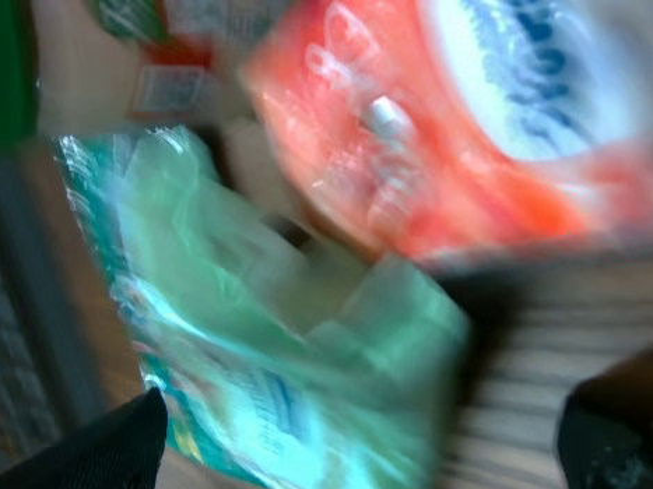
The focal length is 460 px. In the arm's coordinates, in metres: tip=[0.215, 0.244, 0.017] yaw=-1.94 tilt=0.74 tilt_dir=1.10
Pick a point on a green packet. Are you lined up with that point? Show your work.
Green packet: at (298, 342)
Going straight down, the gripper lands at: (364, 414)
Offset right in the image ≈ 0.002 m
Offset up in the image ≈ 0.025 m
Image right, in the arm's axes = (cos(yaw), sin(yaw)) = (cos(-1.94), sin(-1.94)) = (-0.361, -0.933)
Image up, in the arm's axes = (-sin(yaw), cos(yaw)) = (0.933, -0.361)
Move = offset right · image right + offset up · image up = 0.002 · (-0.361, -0.933) + 0.025 · (0.933, -0.361) = (0.023, -0.011) m
New position = tip + move = (0.215, 0.244) + (0.023, -0.011) = (0.238, 0.233) m
Distance to move = √(0.023² + (-0.011)²) = 0.025 m
Lined up (within 0.02 m)? 0.025 ≥ 0.02, so no
